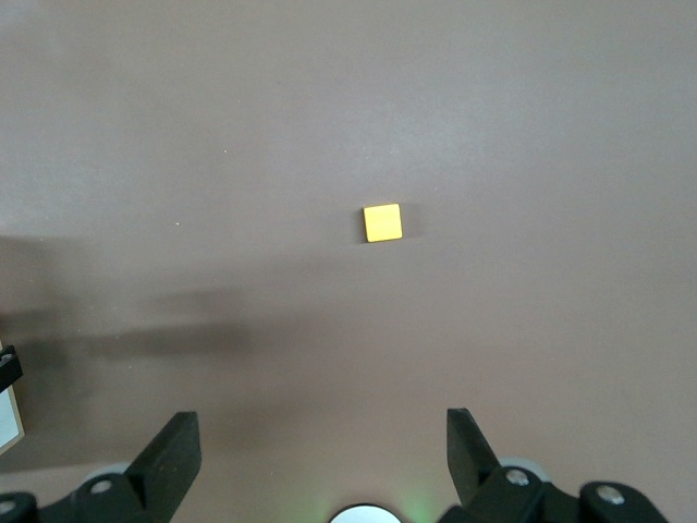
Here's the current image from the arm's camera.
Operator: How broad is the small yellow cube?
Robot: 0.050 m
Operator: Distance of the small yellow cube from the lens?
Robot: 0.630 m
